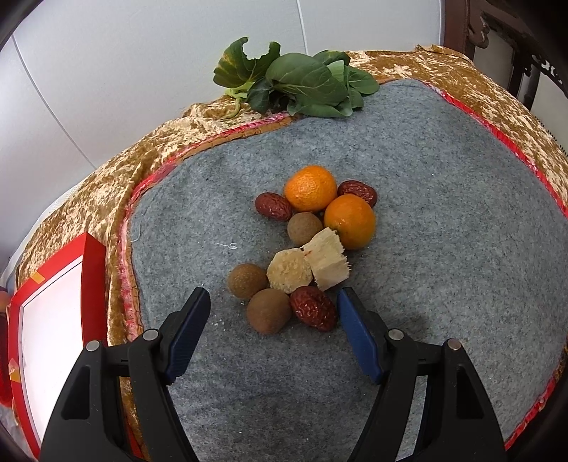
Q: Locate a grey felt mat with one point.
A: column 426, row 178
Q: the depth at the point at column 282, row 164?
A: 17.1cm.
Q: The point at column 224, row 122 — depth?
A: 23.5cm.
